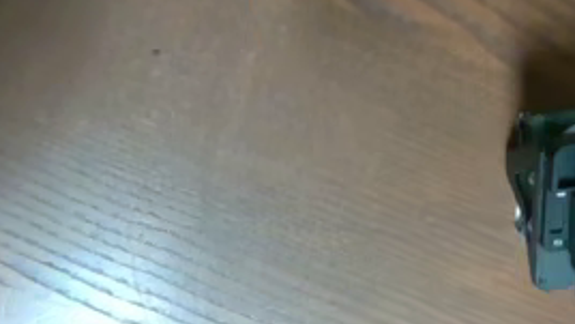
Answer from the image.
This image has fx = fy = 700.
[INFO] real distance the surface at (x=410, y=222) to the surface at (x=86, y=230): 6.2 inches
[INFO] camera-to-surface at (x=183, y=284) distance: 13.7 inches
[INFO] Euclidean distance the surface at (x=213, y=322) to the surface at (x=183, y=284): 1.0 inches
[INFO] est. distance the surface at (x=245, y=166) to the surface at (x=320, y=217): 1.8 inches
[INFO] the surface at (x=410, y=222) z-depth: 13.8 inches
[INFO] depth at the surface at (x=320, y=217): 13.7 inches
